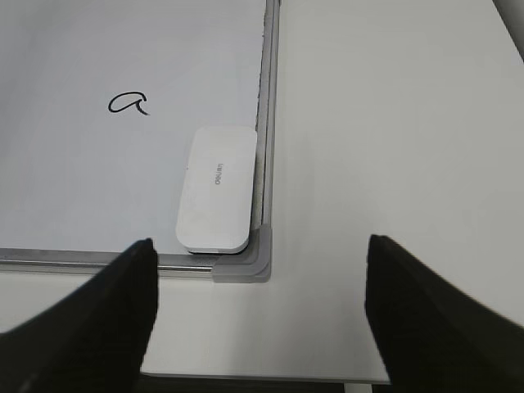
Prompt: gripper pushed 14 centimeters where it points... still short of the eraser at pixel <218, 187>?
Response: yes

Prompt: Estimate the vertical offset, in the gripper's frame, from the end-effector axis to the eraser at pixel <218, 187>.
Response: Move the gripper 8.7 centimeters down.

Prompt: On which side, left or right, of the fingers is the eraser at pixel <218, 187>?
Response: Left for the eraser at pixel <218, 187>.

